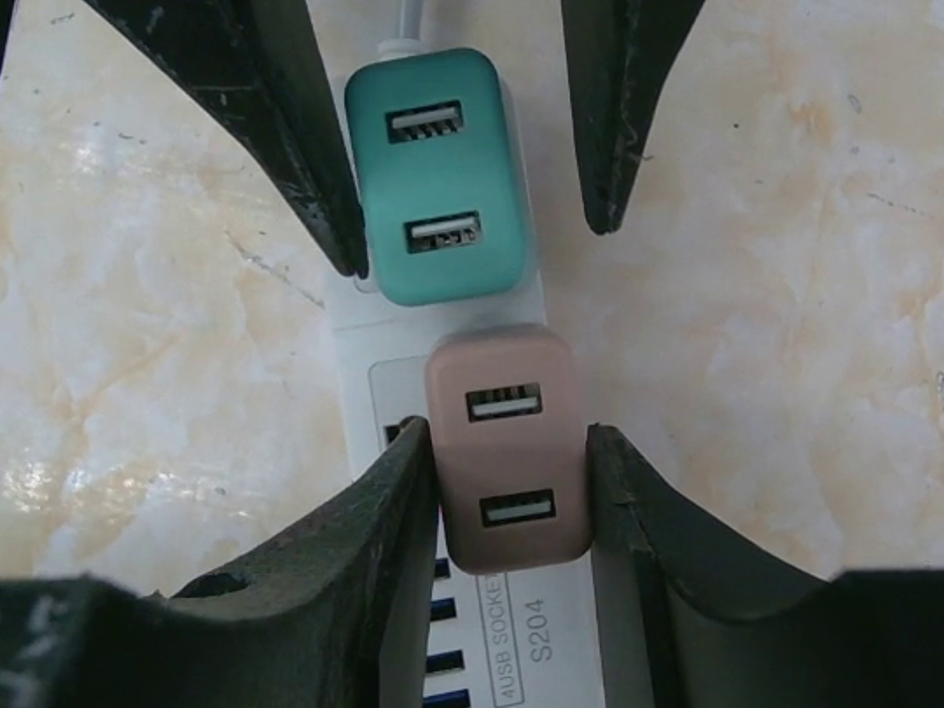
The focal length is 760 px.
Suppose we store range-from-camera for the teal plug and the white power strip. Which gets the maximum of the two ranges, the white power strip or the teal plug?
the white power strip
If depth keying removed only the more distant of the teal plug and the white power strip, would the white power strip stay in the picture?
no
